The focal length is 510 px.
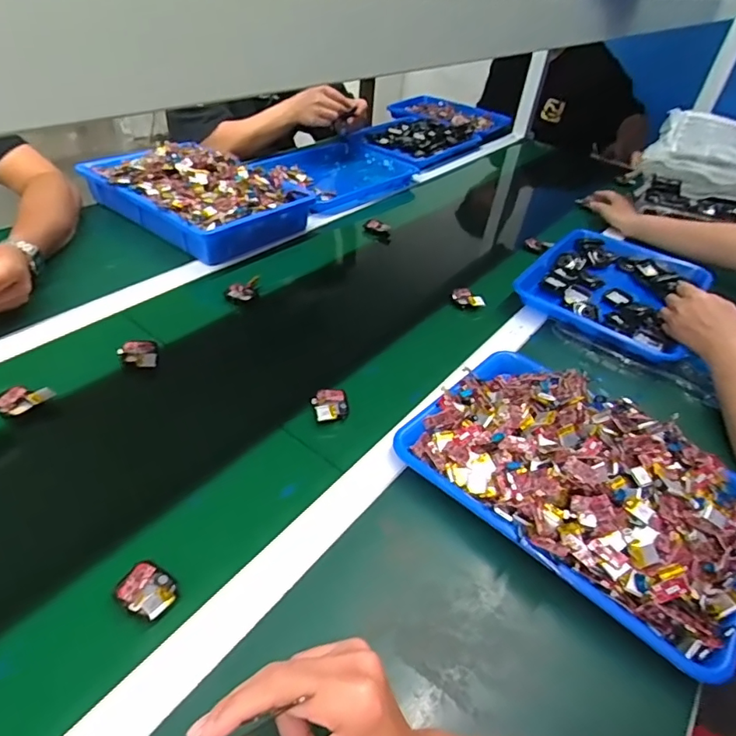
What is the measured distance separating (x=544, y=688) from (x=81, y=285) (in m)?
0.726

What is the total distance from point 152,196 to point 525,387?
663 millimetres

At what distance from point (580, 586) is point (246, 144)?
3.611 ft

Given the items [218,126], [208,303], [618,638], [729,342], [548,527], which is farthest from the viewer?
[218,126]

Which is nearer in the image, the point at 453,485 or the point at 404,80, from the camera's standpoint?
the point at 453,485

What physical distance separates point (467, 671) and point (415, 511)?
142mm

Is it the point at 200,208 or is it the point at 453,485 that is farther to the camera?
the point at 200,208

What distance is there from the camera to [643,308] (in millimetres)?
799

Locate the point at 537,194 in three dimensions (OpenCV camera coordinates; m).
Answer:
(0.680, -0.693, 2.058)

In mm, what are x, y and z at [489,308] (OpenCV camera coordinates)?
(185, -90, 781)

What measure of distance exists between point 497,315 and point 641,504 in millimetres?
385

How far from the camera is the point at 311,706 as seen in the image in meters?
0.271

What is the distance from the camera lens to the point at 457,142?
134.2cm

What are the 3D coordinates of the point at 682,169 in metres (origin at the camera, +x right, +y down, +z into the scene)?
(0.580, -0.365, 0.948)

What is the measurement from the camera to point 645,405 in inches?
28.64

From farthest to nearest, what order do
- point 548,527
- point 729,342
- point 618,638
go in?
1. point 729,342
2. point 548,527
3. point 618,638

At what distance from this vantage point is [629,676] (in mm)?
399

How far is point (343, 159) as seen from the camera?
1.217m

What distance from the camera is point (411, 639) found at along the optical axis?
0.409 m

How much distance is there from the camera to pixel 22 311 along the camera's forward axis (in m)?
0.667

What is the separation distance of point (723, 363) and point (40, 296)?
0.887 m

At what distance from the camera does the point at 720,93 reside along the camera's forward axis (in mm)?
1182

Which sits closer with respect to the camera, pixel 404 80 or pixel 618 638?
pixel 618 638
